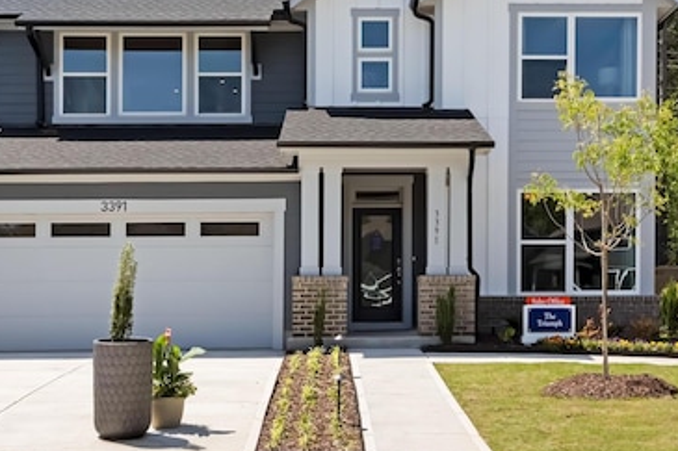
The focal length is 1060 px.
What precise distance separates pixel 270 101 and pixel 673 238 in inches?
790

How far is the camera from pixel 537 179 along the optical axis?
15.4 m

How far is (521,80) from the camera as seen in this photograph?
1855 cm

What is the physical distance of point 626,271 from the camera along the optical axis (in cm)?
1862

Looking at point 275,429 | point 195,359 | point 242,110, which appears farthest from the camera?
point 242,110

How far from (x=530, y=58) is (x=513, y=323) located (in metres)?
4.59

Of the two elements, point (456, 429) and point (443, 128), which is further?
point (443, 128)

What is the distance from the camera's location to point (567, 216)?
18.4 metres

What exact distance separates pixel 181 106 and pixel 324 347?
19.4 ft

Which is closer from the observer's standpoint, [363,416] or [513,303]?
[363,416]

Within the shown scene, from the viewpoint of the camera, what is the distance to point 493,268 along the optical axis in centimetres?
1831

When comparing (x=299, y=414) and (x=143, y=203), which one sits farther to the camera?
(x=143, y=203)

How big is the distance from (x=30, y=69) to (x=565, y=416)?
42.6 ft

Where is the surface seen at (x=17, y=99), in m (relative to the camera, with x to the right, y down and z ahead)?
(-6.21, -2.44, 19.94)

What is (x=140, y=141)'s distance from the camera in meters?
18.7

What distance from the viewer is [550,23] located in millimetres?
18560

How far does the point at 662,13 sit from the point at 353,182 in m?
6.38

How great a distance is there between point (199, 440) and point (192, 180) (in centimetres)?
803

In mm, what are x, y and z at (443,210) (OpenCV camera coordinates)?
(1695, -248, 17501)

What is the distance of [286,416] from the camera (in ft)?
36.3

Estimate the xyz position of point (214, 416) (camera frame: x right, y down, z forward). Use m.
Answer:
(-1.34, 2.06, 11.36)

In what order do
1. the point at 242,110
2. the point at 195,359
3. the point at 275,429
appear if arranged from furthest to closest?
1. the point at 242,110
2. the point at 195,359
3. the point at 275,429

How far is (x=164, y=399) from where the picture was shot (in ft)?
34.8
